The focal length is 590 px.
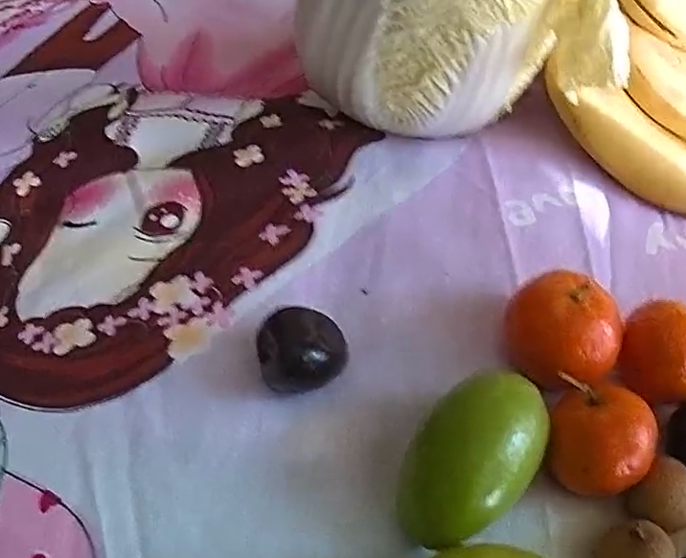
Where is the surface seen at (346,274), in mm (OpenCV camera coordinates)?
(1, -2, 223)

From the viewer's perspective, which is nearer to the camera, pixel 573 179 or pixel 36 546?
pixel 36 546

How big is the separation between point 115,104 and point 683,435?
0.990ft

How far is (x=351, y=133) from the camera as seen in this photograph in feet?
0.91

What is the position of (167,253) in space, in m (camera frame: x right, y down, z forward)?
(-0.071, -0.012, 0.233)

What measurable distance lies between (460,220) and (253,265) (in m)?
0.09

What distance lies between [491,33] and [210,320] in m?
0.15

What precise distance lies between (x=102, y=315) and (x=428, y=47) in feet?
0.54

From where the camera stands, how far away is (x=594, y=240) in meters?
0.23

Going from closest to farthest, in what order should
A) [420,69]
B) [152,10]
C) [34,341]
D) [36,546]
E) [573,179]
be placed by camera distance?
[36,546], [34,341], [420,69], [573,179], [152,10]

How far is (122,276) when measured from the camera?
22.7 cm

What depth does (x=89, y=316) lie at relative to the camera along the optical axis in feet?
0.71

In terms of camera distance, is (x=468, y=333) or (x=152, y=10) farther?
(x=152, y=10)

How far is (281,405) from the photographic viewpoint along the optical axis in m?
0.19

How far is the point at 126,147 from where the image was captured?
0.27 meters

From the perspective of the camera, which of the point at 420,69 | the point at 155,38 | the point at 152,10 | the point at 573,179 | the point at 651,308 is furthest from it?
the point at 152,10

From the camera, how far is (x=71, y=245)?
0.785ft

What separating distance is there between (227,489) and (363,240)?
111 millimetres

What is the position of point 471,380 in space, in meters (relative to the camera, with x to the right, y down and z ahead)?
(0.038, 0.029, 0.169)

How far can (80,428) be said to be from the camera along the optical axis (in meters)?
0.18

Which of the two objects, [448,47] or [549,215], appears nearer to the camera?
[448,47]

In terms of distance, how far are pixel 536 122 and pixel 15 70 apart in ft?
1.05

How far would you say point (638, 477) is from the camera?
15.7cm
